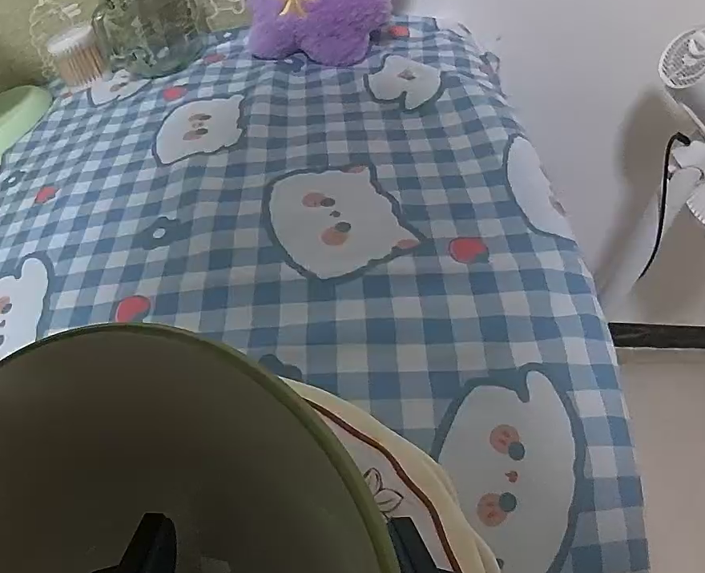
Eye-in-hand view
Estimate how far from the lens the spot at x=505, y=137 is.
336 mm.

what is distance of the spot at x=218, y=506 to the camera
95 mm.

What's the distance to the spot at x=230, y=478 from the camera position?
91 mm.

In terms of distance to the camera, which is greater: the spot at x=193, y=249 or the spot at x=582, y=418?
The spot at x=193, y=249.

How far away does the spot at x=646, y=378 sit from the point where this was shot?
1027 mm.

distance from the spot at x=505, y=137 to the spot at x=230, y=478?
318 mm.

